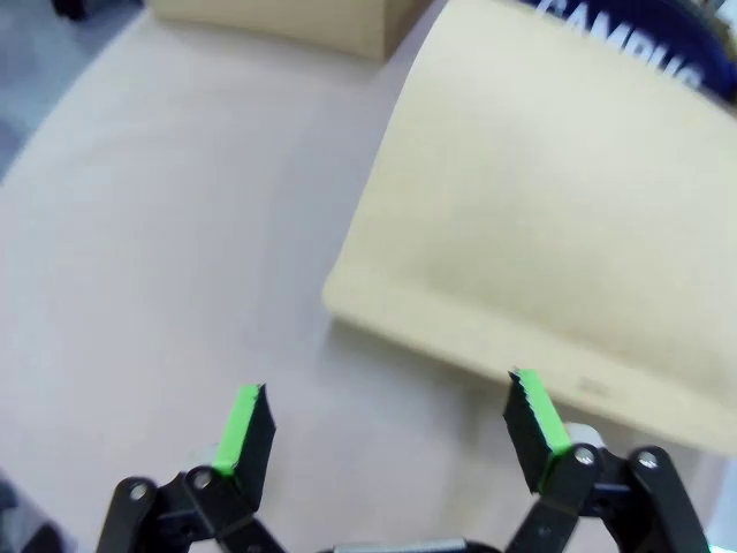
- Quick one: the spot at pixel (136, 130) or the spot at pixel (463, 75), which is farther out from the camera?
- the spot at pixel (136, 130)
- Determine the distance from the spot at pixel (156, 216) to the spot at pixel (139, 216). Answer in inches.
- 0.5 inches
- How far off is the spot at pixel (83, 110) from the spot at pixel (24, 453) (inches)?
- 10.7 inches
